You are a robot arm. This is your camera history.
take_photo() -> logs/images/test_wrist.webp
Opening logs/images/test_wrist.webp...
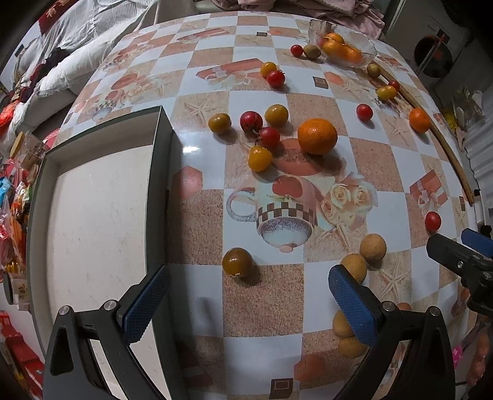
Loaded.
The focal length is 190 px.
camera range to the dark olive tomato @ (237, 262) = 12.9 cm
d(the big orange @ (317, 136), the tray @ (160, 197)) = 14.1 cm
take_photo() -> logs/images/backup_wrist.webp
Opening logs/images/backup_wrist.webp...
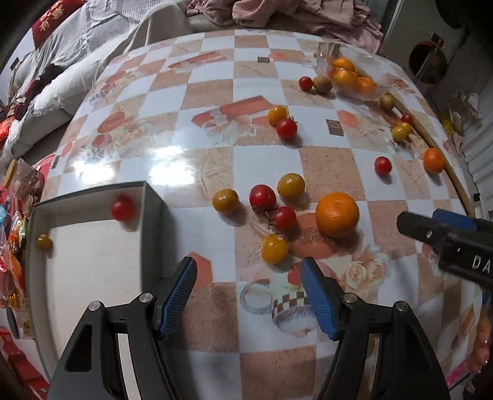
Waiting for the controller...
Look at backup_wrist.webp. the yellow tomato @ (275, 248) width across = 2.2 cm
